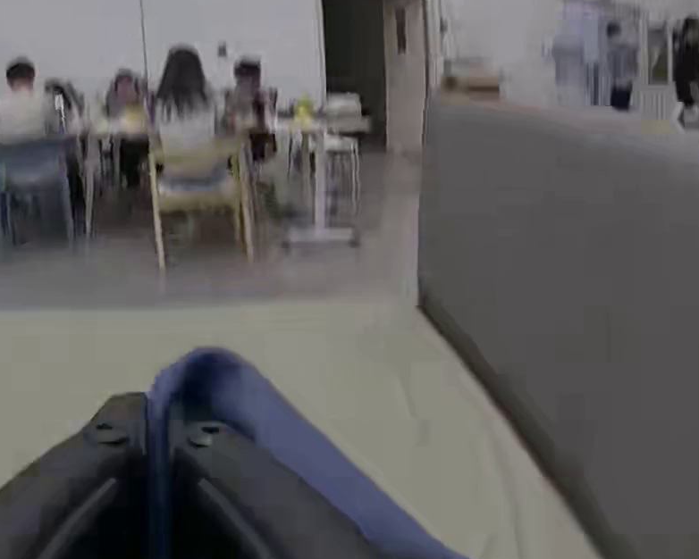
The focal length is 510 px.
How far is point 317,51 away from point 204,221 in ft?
10.401

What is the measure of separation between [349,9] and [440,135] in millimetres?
6099

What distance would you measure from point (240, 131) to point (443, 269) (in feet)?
6.584

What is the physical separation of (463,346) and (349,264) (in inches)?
75.49

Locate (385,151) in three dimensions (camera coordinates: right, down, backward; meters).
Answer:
(0.547, -1.724, -6.998)

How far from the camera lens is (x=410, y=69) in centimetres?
650.3

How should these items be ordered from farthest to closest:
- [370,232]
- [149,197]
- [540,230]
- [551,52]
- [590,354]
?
1. [551,52]
2. [149,197]
3. [370,232]
4. [540,230]
5. [590,354]

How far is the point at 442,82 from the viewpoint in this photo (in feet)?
19.945

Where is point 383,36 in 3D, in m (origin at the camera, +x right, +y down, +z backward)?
(0.641, -3.299, -6.675)

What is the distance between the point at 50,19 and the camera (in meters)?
4.499

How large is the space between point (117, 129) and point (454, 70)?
438.3cm

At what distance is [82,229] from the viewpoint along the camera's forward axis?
10.817 feet

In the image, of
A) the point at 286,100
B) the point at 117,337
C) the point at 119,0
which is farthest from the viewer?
the point at 286,100

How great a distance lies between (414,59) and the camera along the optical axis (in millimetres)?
6383

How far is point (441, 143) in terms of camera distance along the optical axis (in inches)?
44.53

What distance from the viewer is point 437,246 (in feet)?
4.000

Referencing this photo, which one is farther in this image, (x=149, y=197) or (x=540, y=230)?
(x=149, y=197)

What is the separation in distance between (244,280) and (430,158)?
1.721 m

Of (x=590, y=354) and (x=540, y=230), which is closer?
(x=590, y=354)

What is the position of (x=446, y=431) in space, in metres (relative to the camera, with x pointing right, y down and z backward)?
(0.182, 0.265, -0.894)

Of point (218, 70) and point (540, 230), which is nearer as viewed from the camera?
point (540, 230)

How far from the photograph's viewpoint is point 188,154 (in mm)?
2581

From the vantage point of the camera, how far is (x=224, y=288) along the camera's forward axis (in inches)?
102.00
